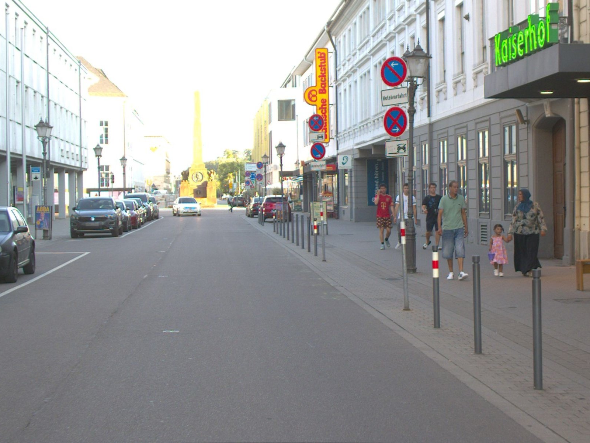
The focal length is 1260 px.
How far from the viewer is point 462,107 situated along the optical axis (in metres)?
39.1

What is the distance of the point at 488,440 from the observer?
808cm

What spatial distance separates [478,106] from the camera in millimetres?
36504

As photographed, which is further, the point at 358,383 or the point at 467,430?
the point at 358,383

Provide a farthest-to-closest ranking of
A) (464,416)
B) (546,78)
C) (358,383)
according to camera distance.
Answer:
(546,78), (358,383), (464,416)

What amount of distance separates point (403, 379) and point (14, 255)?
547 inches

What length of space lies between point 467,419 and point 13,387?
147 inches

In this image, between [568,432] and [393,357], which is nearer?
[568,432]

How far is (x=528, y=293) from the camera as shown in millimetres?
19363

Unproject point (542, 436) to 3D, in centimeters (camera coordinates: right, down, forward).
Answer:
(161, 138, 823)

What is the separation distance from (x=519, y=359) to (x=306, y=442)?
4616 mm

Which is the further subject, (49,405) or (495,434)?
(49,405)

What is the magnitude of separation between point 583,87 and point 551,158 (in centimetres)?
679

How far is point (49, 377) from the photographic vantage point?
10729 mm

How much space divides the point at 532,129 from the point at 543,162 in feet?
4.47

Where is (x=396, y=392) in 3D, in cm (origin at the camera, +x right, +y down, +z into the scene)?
(80, 134, 1000)

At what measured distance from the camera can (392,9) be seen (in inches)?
2149

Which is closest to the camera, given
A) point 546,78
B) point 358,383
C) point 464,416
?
point 464,416

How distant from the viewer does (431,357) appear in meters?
12.1

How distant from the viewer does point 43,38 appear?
6953 cm

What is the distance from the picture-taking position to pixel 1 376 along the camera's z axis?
1105 centimetres

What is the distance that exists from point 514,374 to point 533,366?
2.15ft

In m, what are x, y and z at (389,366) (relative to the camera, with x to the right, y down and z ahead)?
(0.86, 1.31, 11.51)
